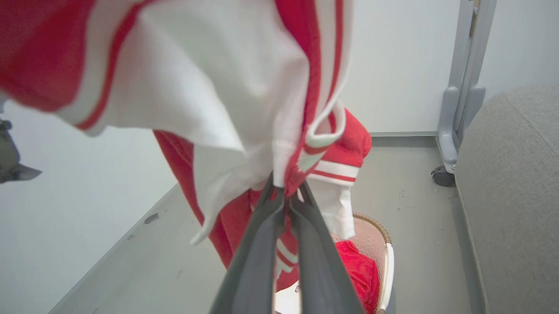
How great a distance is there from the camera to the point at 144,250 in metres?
0.748

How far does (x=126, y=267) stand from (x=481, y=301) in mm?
966

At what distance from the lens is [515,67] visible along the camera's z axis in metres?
0.549

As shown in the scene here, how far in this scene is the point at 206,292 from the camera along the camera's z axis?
1.872 ft

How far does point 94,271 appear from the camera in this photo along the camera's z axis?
28.45 inches

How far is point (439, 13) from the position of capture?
21.72 inches

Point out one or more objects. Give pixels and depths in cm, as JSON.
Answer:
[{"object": "basket", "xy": [388, 248], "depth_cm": 38.0}]

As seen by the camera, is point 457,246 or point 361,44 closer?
point 457,246

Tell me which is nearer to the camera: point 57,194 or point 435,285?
point 435,285

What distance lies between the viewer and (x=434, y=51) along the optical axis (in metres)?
0.606

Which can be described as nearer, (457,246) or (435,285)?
(435,285)

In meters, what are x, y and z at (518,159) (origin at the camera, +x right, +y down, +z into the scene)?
(0.348, 0.003, 0.294)

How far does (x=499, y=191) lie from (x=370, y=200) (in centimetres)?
36.5

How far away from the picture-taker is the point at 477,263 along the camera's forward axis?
35.4cm

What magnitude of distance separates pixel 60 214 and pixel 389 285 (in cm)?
81.7

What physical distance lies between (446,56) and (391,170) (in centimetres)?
38.0

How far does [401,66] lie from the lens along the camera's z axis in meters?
0.660

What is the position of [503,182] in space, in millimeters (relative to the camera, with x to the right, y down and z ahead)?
(338, 39, 306)
